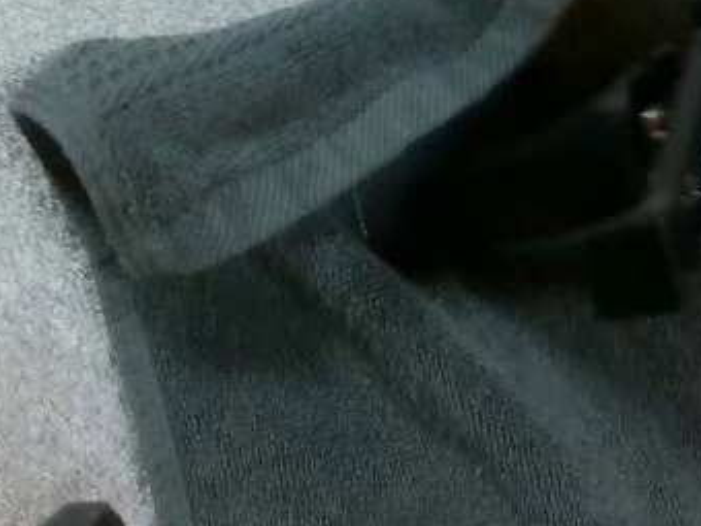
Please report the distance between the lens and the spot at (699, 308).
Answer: Approximately 37.1cm.
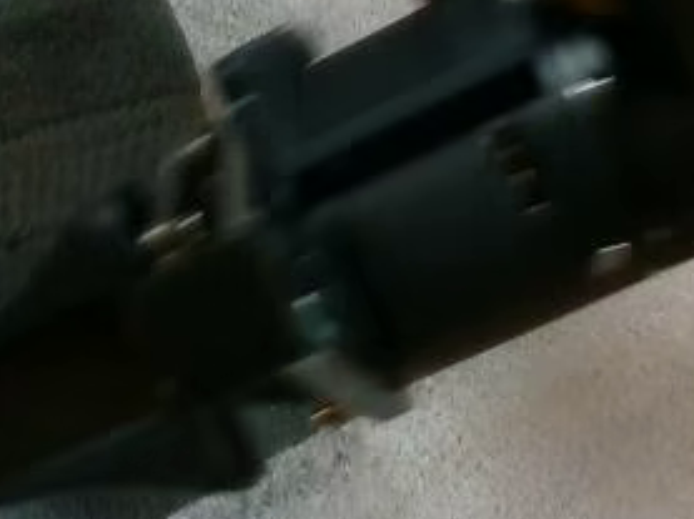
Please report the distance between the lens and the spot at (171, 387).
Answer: Approximately 23.9cm.
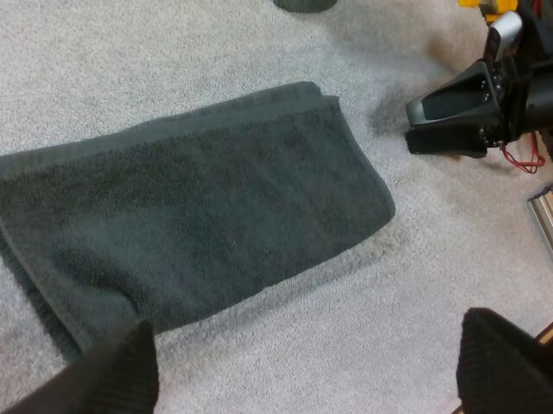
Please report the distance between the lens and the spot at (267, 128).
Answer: Approximately 42.6cm.
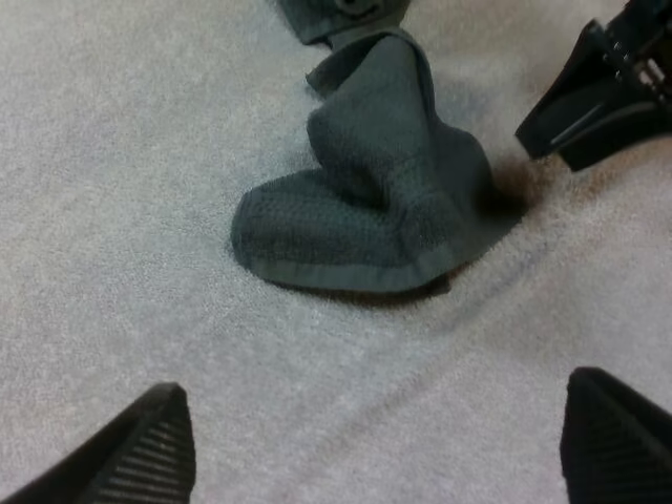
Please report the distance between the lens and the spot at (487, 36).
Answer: Approximately 56.1cm.
